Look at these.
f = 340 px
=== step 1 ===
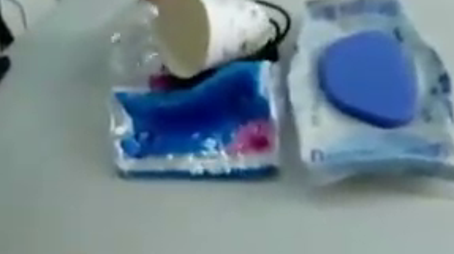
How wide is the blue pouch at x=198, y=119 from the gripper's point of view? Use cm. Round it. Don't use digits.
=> seven centimetres
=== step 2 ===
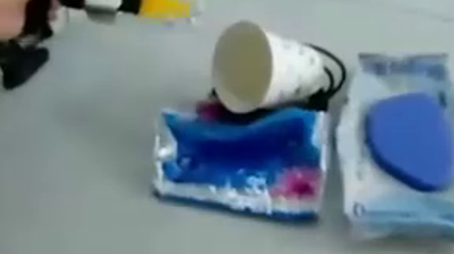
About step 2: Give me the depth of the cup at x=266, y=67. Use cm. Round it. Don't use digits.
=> twenty-four centimetres
